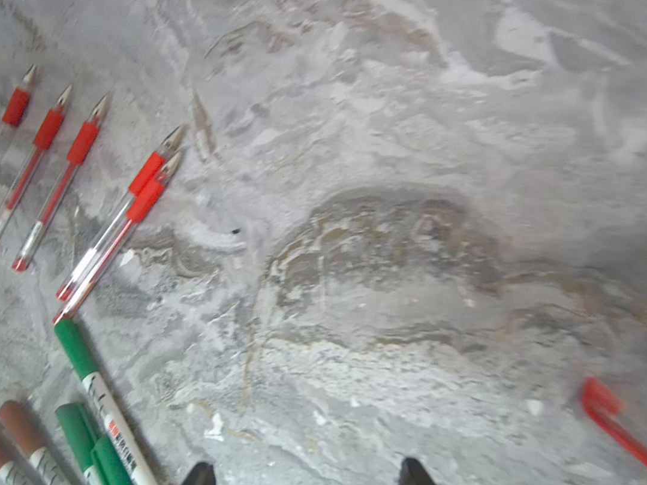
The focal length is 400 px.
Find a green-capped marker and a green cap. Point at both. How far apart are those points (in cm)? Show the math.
Green-capped marker: at (107, 461), depth ≈ 23.4 cm
Green cap: at (66, 328), depth ≈ 27.0 cm
Offset in the image plane ≈ 8.0 cm
Depth offset = 27.0 − 23.4 = 3.6 cm
Distance = √(offset in the image plane² + depth offset²) = √(8.0² + 3.6²) = 8.8 cm
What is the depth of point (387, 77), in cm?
22.4
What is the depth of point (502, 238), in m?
0.186
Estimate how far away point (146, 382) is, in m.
0.246
